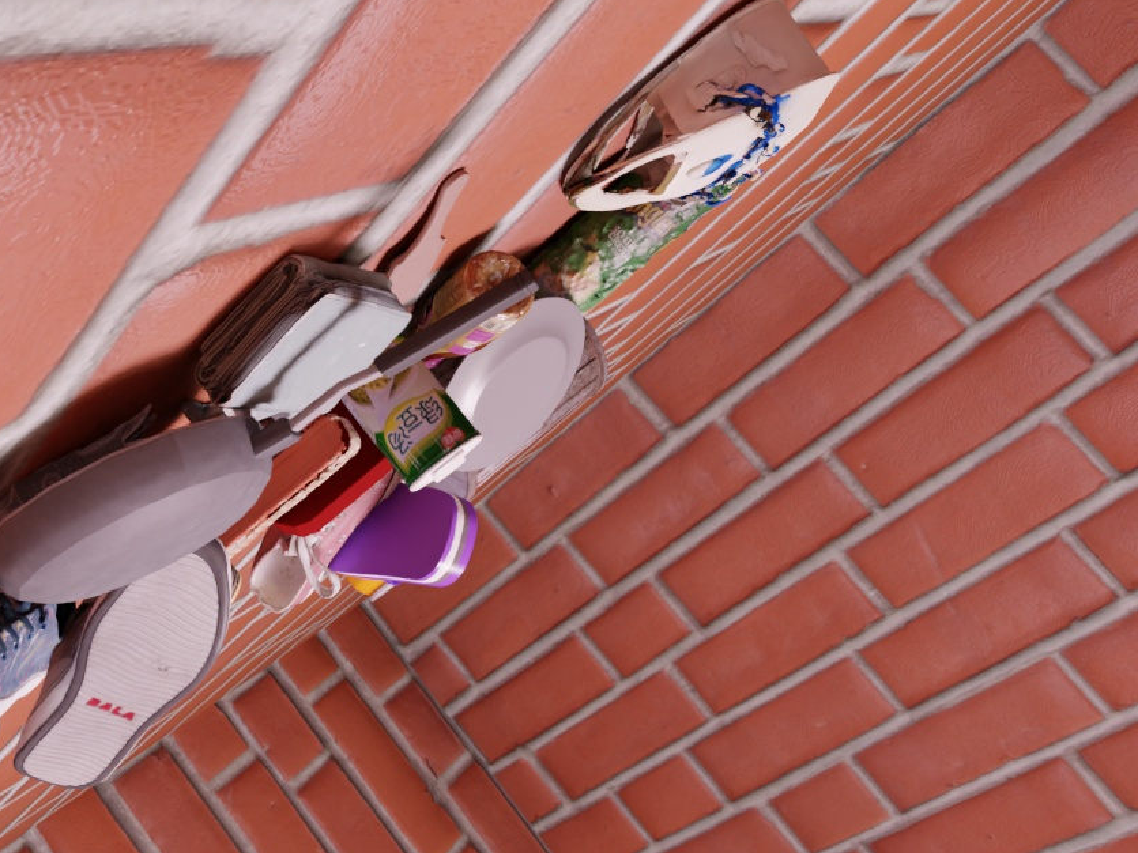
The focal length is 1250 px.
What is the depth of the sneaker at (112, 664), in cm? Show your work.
Edge pixels: (223, 547), (21, 774)
Actual size across the view ≈ 22.8 cm
Size in the image = √((223 - 21)² + (774 - 547)²) = 304 px
Depth = focal length · actual size / size in the image = 1250 · 22.8 / 304 = 93.8 cm
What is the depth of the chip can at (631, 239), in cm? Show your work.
Edge pixels: (580, 309), (756, 168)
Actual size across the view ≈ 19.8 cm
Size in the image = √((756 - 580)² + (309 - 168)²) = 226 px
Depth = focal length · actual size / size in the image = 1250 · 19.8 / 226 = 109.5 cm
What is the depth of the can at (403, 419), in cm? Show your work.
Edge pixels: (377, 378), (452, 473)
Actual size across the view ≈ 9.0 cm
Size in the image = √((452 - 377)² + (473 - 378)²) = 121 px
Depth = focal length · actual size / size in the image = 1250 · 9.0 / 121 = 93.0 cm
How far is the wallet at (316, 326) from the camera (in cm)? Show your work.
Edge pixels: (228, 409), (367, 270)
Actual size across the view ≈ 11.7 cm
Size in the image = √((367 - 228)² + (409 - 270)²) = 197 px
Depth = focal length · actual size / size in the image = 1250 · 11.7 / 197 = 74.2 cm
